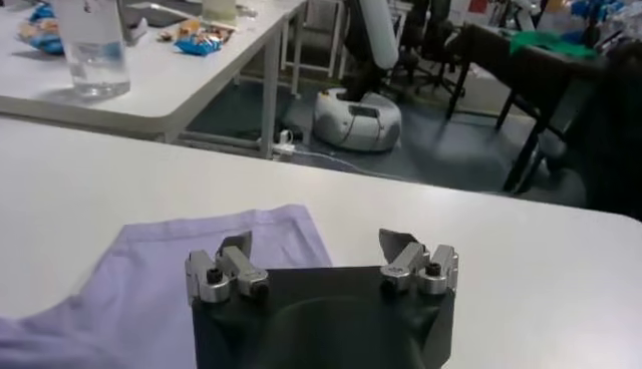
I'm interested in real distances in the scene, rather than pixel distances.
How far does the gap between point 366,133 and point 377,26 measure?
0.584 m

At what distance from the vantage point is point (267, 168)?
0.353 metres

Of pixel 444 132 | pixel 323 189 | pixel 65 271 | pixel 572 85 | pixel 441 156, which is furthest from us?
pixel 444 132

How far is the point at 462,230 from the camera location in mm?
314

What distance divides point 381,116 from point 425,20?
1.849m

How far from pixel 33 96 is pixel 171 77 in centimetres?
18.7

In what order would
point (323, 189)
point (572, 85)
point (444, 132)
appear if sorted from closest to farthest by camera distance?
point (323, 189) < point (572, 85) < point (444, 132)

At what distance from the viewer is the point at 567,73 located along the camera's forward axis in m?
1.569

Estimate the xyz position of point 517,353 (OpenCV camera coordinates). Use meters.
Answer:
(0.125, 0.108, 0.215)

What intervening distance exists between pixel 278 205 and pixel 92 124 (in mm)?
290

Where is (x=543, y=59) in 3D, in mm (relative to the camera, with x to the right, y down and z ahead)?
(1126, -662, 1698)

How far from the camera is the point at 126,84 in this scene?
1.530ft

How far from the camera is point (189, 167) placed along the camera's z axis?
13.18 inches

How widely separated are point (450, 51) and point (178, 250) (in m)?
3.237

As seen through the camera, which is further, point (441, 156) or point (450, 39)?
point (450, 39)

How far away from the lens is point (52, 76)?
1.567ft

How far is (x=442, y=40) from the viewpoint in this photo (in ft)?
10.419

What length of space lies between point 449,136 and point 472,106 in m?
0.795

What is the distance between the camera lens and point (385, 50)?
186.0cm

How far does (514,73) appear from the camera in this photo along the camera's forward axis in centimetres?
195.4

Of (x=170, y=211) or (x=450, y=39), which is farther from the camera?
(x=450, y=39)

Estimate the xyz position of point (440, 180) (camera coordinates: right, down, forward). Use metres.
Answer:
(0.727, -0.045, 2.080)

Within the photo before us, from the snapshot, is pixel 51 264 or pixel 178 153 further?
pixel 178 153
